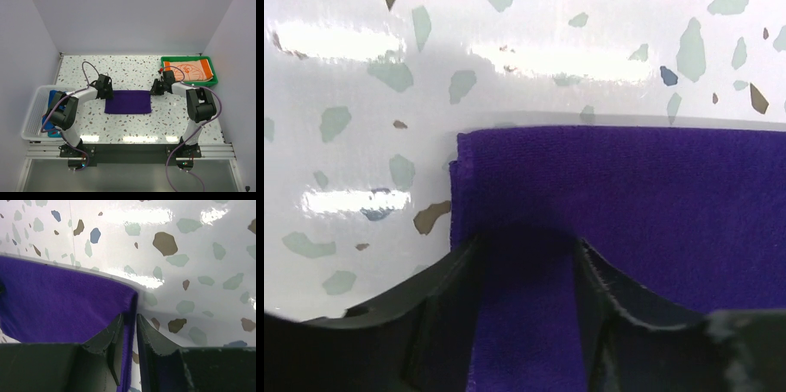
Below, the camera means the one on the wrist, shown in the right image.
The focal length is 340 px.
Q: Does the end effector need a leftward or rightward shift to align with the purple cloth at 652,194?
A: right
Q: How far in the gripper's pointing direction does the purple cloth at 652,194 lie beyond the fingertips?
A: approx. 2.0 cm
